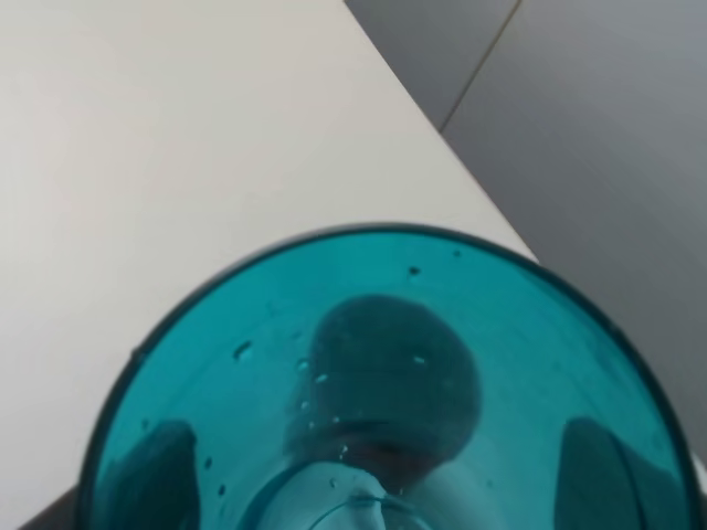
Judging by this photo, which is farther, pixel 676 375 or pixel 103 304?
pixel 676 375

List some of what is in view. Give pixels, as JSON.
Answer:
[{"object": "teal cup", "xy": [388, 374]}]

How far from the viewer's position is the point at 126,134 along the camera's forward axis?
41.1 cm

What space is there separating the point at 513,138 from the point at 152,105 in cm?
35.3

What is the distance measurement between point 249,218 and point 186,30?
0.165 meters

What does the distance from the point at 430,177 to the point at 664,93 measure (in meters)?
0.193

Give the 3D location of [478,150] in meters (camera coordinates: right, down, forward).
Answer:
(0.125, -0.119, 0.686)

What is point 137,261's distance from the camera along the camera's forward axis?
366 millimetres

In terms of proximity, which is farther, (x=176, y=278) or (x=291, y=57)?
(x=291, y=57)

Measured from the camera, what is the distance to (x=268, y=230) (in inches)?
16.17

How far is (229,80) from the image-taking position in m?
0.471

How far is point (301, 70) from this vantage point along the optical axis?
1.657 feet

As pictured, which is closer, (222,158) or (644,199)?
(222,158)

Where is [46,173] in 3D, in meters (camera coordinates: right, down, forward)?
(-0.171, -0.052, 0.376)

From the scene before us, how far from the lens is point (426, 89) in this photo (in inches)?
28.46

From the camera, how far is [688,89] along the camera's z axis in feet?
1.646

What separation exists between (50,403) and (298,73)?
29.8 cm

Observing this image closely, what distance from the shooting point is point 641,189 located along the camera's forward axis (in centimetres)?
55.3
